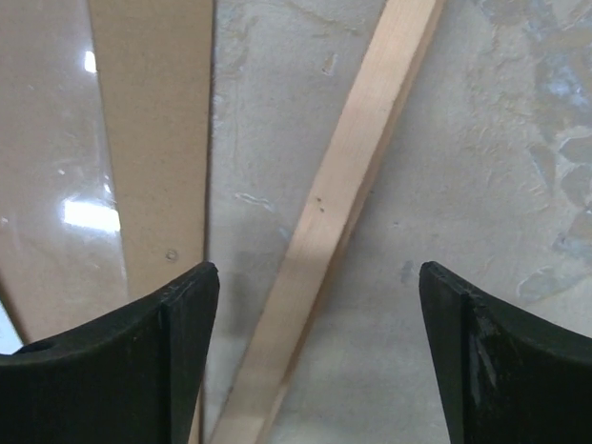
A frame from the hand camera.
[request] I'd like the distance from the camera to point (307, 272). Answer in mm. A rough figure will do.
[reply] 172 millimeters.
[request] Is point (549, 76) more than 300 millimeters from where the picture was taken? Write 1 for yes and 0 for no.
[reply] 0
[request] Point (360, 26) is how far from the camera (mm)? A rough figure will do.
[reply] 169 millimeters.
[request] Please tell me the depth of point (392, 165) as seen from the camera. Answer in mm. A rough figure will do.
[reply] 172 millimeters.
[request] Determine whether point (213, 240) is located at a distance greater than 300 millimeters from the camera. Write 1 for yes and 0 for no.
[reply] 0
